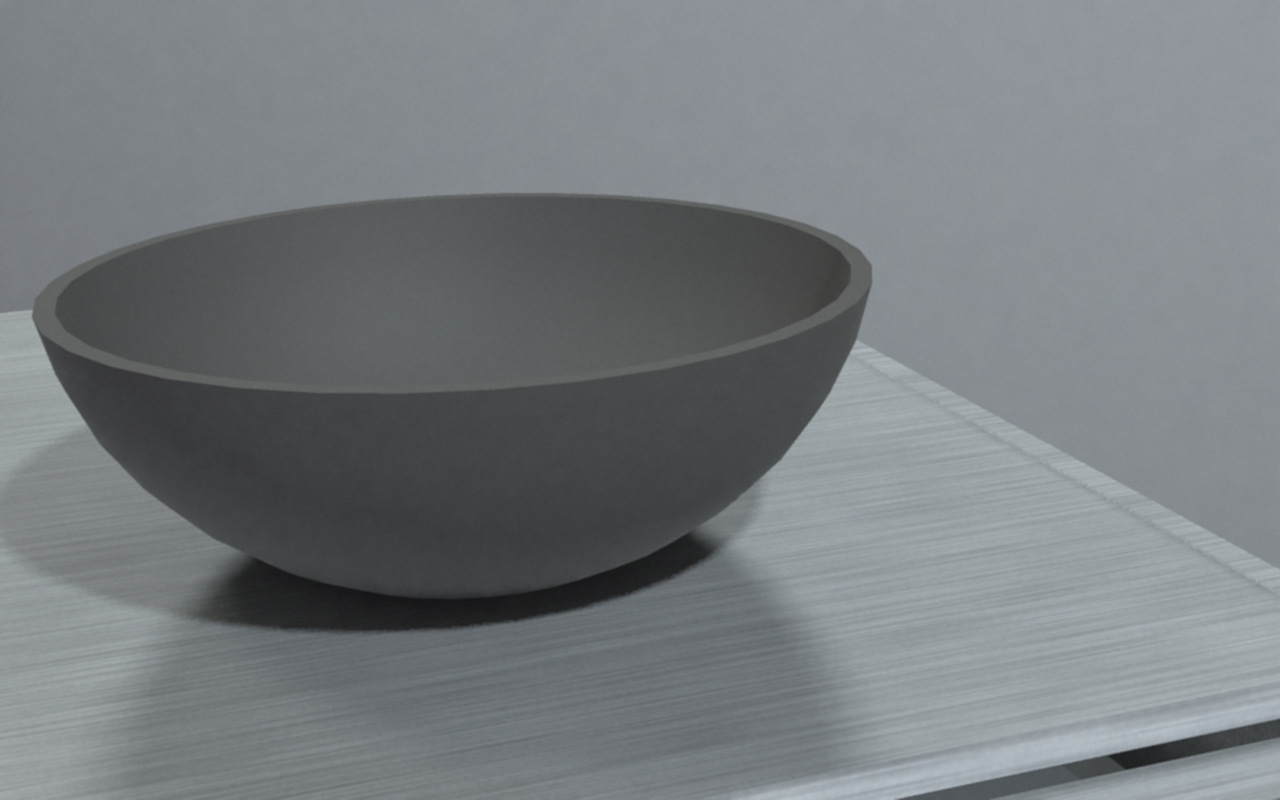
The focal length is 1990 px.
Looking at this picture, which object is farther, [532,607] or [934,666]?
[532,607]

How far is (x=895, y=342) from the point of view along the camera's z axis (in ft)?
9.067

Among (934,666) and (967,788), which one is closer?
(934,666)

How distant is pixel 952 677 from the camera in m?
0.246

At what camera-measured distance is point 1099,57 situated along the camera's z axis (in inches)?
99.83

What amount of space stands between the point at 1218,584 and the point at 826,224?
2.508m

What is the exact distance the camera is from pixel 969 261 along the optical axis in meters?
2.685

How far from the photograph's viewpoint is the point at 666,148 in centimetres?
283.2

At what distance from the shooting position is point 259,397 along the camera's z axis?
23.4cm

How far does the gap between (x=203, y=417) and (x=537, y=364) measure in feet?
0.334

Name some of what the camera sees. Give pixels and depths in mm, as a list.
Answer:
- bowl (457, 318): 338 mm

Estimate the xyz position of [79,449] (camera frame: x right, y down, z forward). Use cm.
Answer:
(-9.6, 0.8, 34.1)

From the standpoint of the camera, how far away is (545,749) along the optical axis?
23.0cm

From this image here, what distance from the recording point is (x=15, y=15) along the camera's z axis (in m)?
3.270

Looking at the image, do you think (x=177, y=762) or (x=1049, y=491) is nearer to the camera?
(x=177, y=762)

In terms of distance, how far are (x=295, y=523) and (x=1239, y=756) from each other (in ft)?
0.387

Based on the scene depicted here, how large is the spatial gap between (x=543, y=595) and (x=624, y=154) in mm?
2616

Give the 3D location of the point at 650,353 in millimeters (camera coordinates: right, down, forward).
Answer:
(2, -8, 328)
